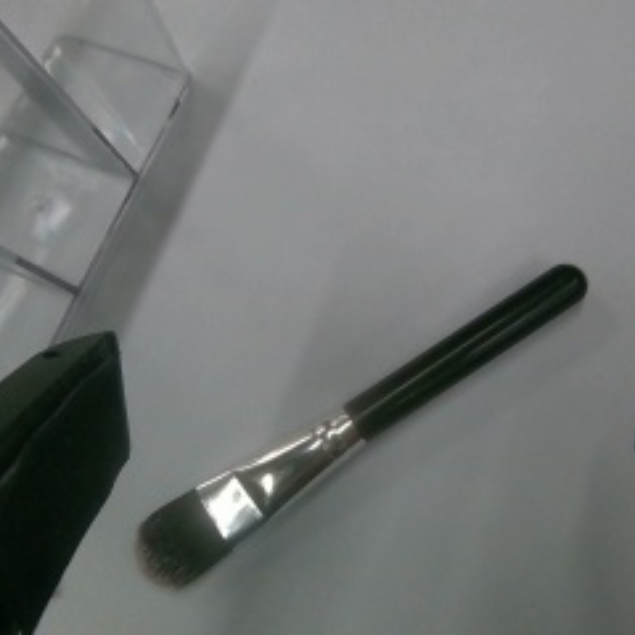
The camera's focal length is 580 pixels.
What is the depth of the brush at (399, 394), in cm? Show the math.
Real size: about 14.5 cm
Endpoints: (144, 565), (583, 273)
Size in pixels = sqrt((583 - 144)^2 + (565 - 273)^2) = 527 px
Depth = focal length * real size / size in pixels = 580 * 14.5 / 527 = 16.0 cm
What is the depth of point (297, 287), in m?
0.173
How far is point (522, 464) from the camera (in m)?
0.155
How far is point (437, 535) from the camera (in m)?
0.153
